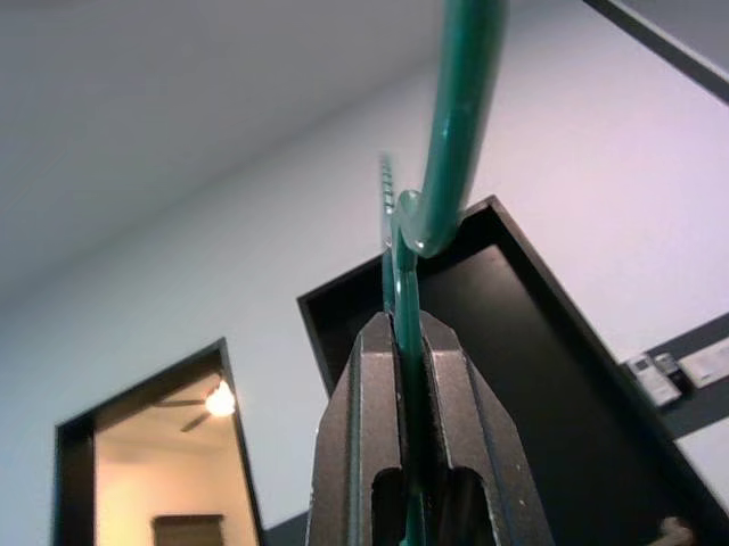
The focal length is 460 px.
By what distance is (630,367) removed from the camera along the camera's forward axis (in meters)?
1.163

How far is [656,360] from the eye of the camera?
1155 mm
